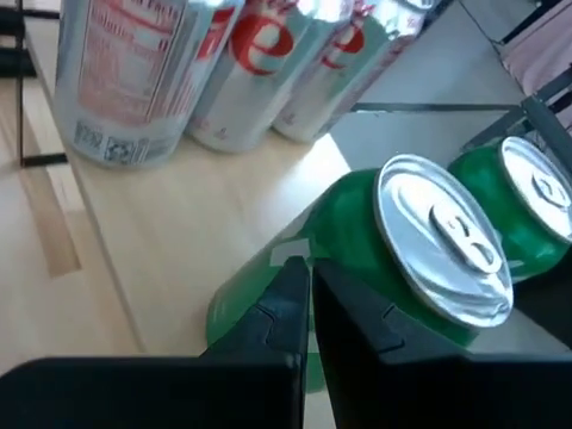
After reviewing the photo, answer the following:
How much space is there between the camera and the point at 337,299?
7.8 cm

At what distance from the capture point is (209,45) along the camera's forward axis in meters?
0.15

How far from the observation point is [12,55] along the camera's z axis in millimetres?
353

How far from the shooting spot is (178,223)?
211 mm

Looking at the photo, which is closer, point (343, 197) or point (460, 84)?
point (343, 197)

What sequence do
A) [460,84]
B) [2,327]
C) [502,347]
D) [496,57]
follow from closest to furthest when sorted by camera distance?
[2,327] → [502,347] → [460,84] → [496,57]

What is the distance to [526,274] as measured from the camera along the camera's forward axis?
0.563ft

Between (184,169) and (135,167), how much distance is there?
3.1 cm

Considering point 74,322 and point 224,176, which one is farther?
point 74,322

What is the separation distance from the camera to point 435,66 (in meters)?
3.08

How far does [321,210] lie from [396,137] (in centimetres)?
227.2

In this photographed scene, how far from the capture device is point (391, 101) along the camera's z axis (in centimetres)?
245.4

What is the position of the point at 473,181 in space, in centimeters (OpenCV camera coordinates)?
(8.2, -1.4, 16.9)

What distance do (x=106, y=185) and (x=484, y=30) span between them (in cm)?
477.1

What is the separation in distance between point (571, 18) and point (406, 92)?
80.40 inches

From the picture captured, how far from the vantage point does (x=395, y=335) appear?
64mm

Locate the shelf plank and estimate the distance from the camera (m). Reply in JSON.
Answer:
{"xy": [176, 238], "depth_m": 0.207}

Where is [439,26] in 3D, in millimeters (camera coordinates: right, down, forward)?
(1421, -1745, 3565)
